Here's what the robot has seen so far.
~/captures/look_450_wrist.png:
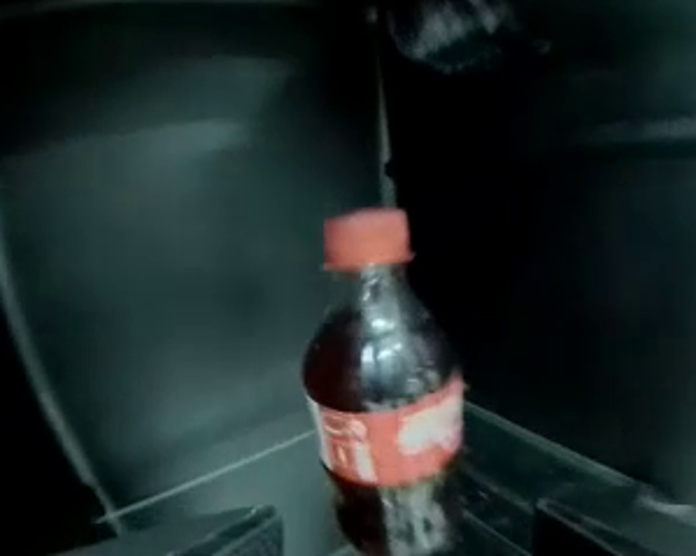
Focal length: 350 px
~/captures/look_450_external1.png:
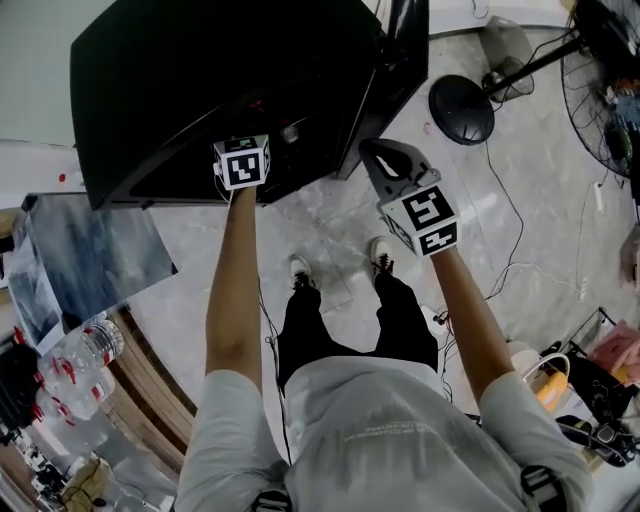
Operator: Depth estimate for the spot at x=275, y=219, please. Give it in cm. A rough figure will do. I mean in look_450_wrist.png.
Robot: 58
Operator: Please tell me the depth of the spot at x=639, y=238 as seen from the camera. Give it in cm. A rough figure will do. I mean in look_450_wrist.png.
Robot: 31
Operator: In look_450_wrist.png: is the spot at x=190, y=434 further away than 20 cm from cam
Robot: yes
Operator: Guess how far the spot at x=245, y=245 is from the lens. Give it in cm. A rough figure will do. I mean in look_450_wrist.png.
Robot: 56
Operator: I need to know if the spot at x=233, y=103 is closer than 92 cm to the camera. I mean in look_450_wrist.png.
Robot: yes
